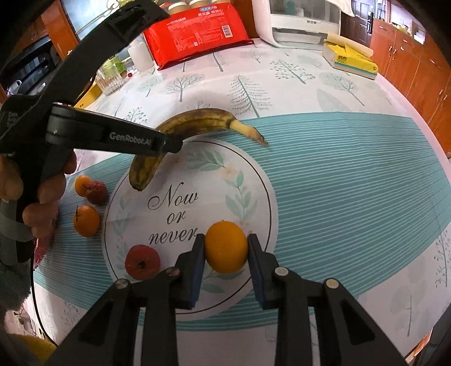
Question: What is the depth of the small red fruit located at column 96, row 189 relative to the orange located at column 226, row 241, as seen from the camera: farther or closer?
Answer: farther

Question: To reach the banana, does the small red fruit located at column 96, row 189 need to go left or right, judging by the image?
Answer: right

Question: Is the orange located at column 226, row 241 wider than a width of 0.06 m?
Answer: no

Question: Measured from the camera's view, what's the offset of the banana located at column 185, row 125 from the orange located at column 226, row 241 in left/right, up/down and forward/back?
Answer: left 0.044 m / up 0.105 m / forward 0.068 m

